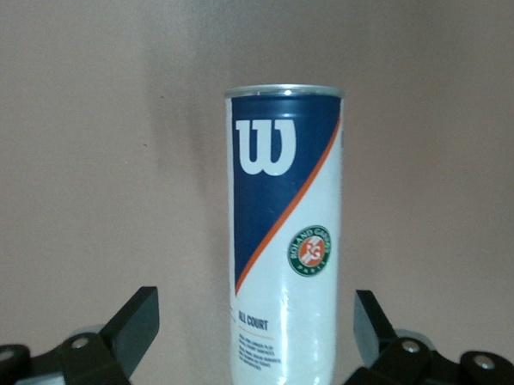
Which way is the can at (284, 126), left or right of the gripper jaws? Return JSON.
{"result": "right"}
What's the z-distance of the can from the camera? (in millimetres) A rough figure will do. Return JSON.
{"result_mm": 179}
